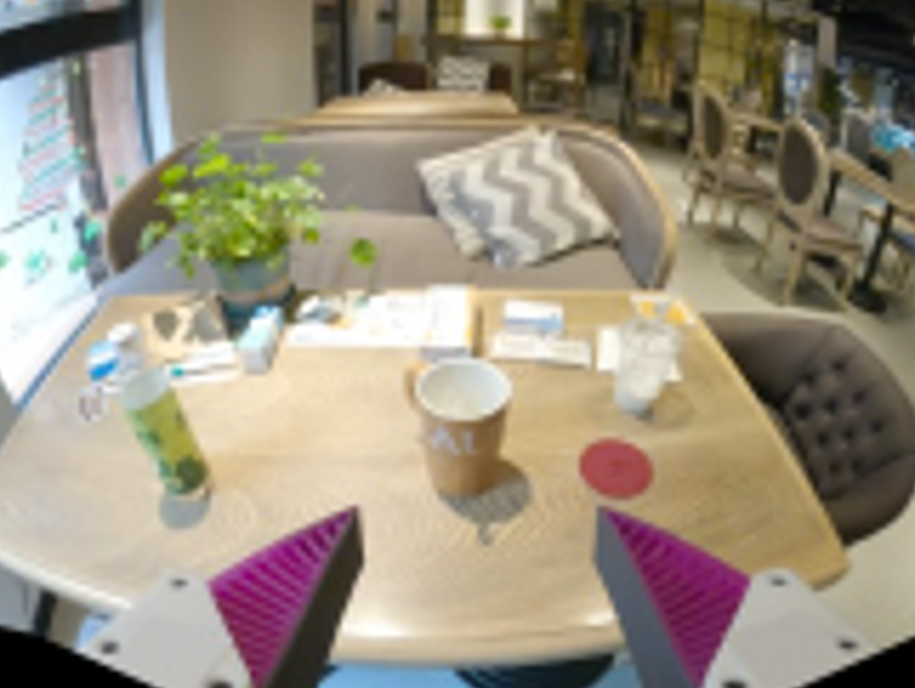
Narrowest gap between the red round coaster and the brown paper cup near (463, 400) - 9.9 centimeters
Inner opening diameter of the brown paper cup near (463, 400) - 8.0 centimeters
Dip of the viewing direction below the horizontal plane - 37°
